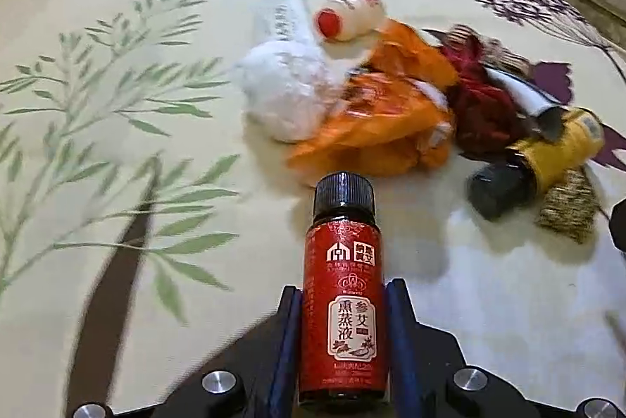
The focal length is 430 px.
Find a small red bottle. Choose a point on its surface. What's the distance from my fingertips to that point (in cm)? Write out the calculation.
Where the fingertips would meet: at (342, 304), depth ≈ 13.1 cm
Small red bottle: at (343, 372), depth ≈ 9.9 cm
Ahead = object depth − fingertip depth = 9.9 − 13.1 = -3.2 cm
Right of the fingertips ≈ 0.0 cm
Down from the fingertips ≈ 0.9 cm
Total distance = √(ahead² + right² + down²) = √((-3.2)² + 0.0² + 0.9²) = 3.3 cm
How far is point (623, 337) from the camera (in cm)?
13.2
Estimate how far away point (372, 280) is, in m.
0.12
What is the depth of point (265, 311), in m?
0.14
